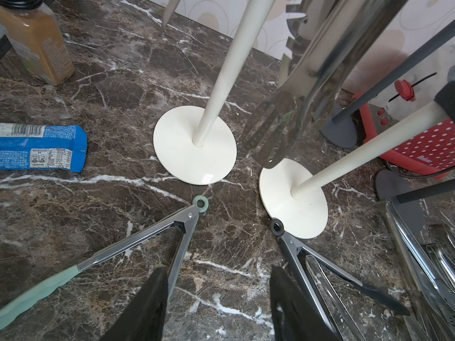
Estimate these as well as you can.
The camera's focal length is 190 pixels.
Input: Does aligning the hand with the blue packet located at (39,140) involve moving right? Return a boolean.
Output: False
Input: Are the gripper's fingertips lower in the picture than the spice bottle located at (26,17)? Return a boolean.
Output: True.
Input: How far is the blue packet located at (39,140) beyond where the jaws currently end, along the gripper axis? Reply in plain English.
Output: Along the gripper's pointing direction, the blue packet located at (39,140) lies ahead of the fingertips by 156 mm.
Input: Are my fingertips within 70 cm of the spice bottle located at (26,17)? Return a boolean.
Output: True
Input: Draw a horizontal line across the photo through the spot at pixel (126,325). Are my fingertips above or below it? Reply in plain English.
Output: In the photo, the fingertips are above the spot at pixel (126,325).
